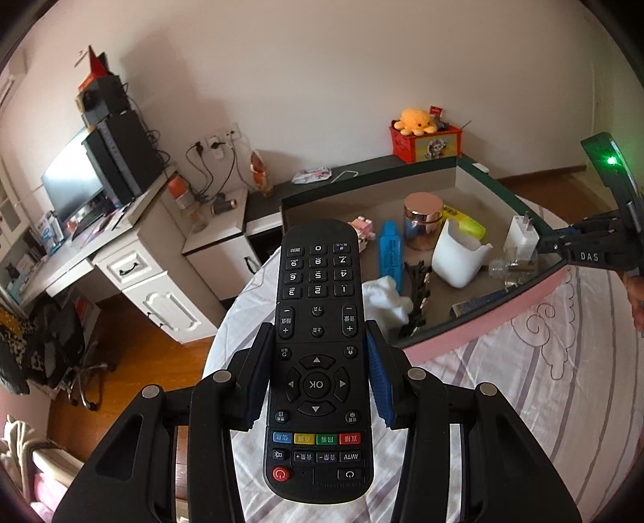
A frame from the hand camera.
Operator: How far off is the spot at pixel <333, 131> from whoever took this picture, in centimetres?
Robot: 108.2 centimeters.
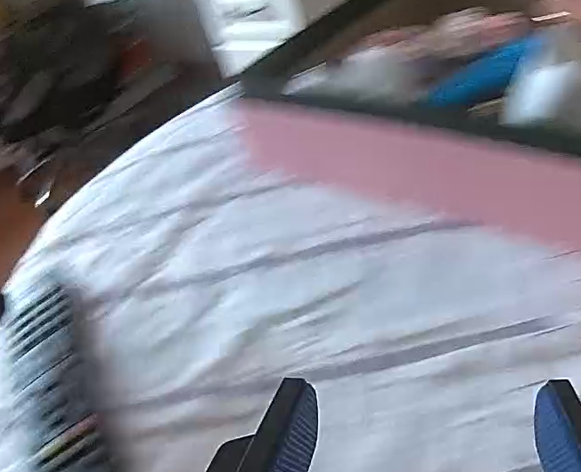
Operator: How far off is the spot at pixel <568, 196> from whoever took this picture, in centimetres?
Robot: 18.2 centimeters.
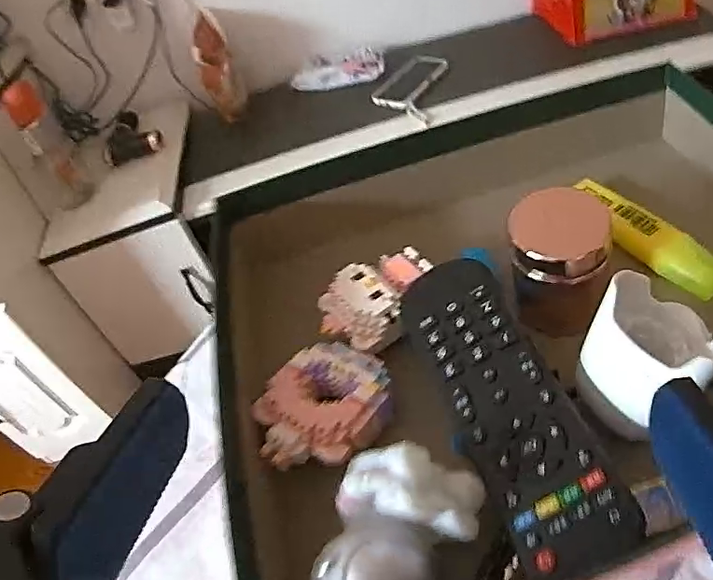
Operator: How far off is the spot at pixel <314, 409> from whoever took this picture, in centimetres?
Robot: 23.3 centimeters.
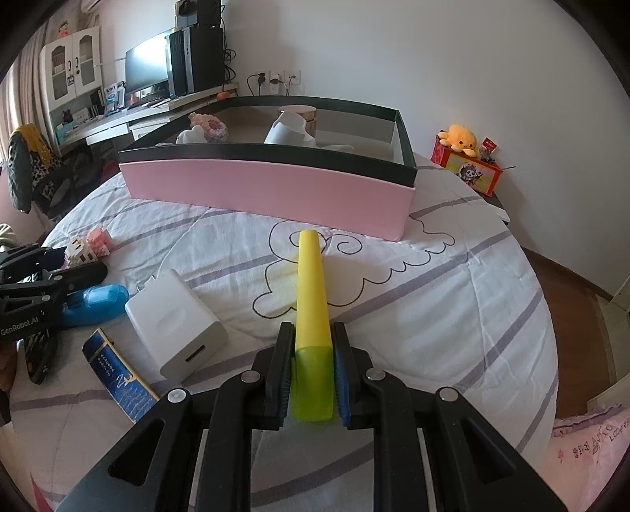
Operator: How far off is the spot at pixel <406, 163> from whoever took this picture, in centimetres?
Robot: 15.8 centimeters.
